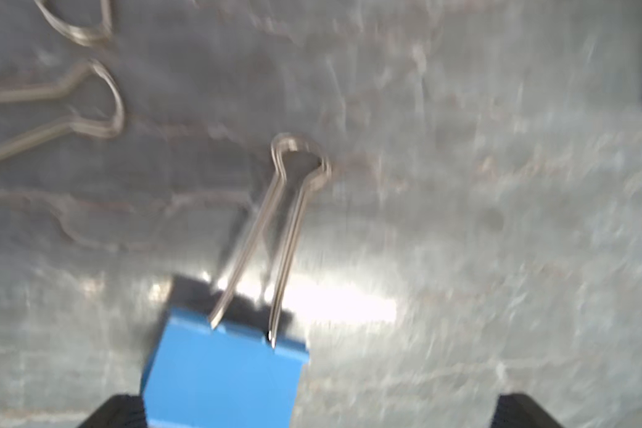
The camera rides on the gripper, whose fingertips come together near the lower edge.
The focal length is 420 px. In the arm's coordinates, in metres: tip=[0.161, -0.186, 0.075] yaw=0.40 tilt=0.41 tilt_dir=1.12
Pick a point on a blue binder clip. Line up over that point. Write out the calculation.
Blue binder clip: at (222, 375)
Spot straight below the gripper: (257, 289)
Error right in the image ≈ -0.015 m
Error up in the image ≈ -0.018 m
Image right, in the arm's axes = (cos(yaw), sin(yaw)) = (cos(0.40), sin(0.40)) = (0.921, 0.389)
Image up, in the arm's axes = (-sin(yaw), cos(yaw)) = (-0.389, 0.921)
Move = error right × image right + error up × image up = -0.015 × (0.921, 0.389) + (-0.018) × (-0.389, 0.921) = (-0.007, -0.022) m
New position = tip + move = (0.161, -0.186) + (-0.007, -0.022) = (0.154, -0.208) m
Distance to move = √((-0.007)² + (-0.022)²) = 0.023 m
Lined up to begin with (within 0.02 m)? 0.023 ≥ 0.02, so no
